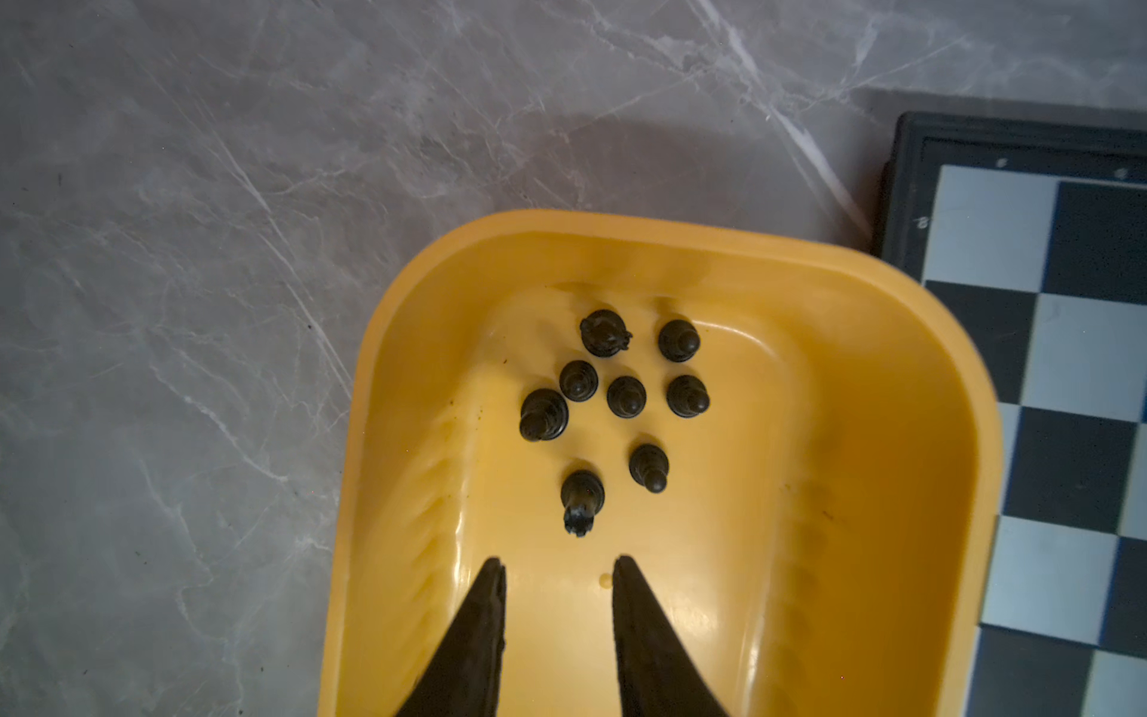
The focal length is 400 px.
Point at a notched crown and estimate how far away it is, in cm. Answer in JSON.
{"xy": [583, 499], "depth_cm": 15.3}
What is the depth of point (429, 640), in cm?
16.9
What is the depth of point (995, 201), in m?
0.13
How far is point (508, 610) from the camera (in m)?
0.17
